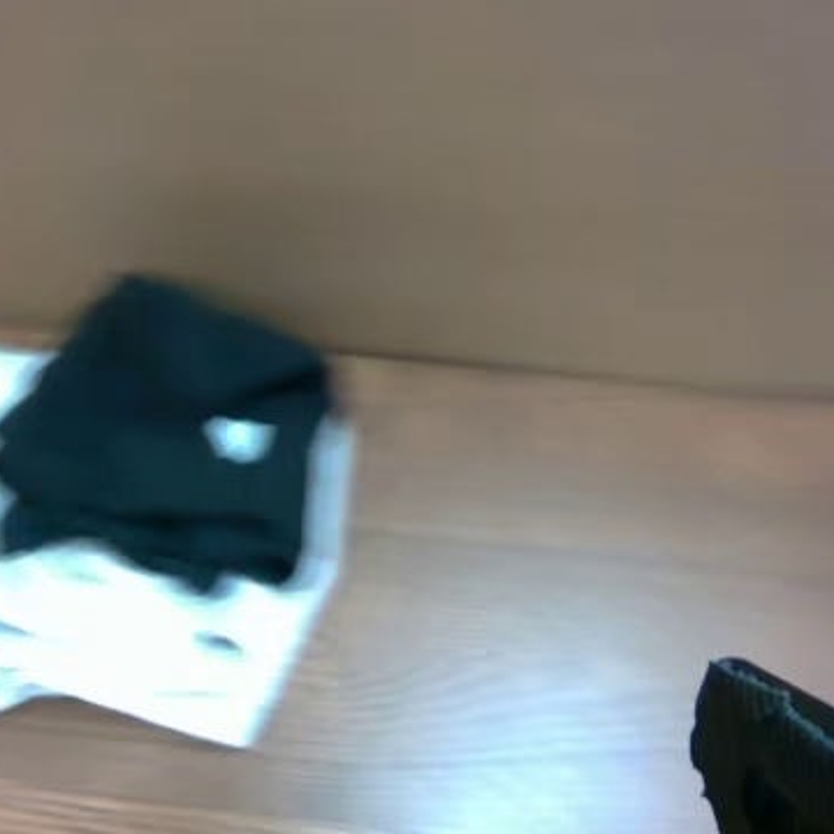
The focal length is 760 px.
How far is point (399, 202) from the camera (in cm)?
50.5
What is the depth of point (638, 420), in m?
0.649
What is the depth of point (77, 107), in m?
0.472
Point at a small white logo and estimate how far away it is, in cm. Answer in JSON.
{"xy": [237, 436], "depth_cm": 48.0}
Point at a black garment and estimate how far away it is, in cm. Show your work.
Location: (110, 464)
Edge pixels: (20, 404), (306, 461)
Size in the image = √((306 − 20)² + (461 − 404)²) = 292 px
True size ≈ 18.6 cm
Depth = focal length × true size / size in the image = 760 × 18.6 / 292 = 48.4 cm
